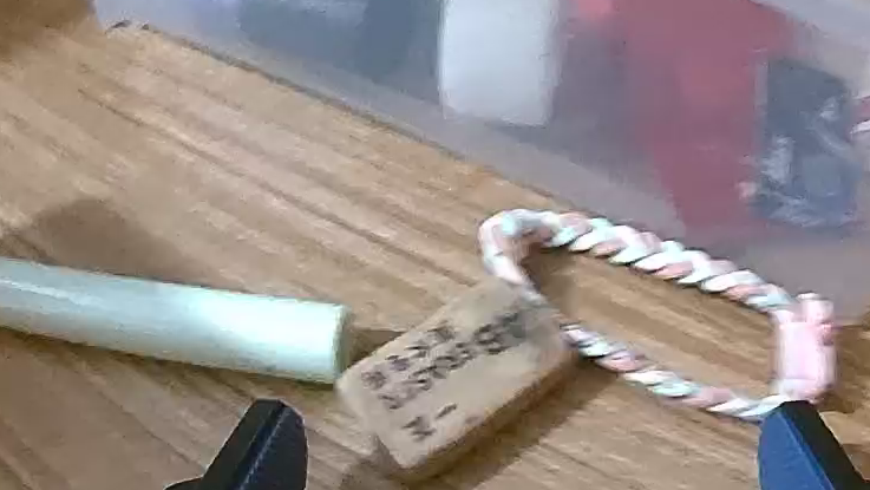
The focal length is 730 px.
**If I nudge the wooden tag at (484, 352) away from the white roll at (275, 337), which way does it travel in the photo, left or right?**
right

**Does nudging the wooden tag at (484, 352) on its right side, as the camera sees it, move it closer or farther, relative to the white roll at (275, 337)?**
closer

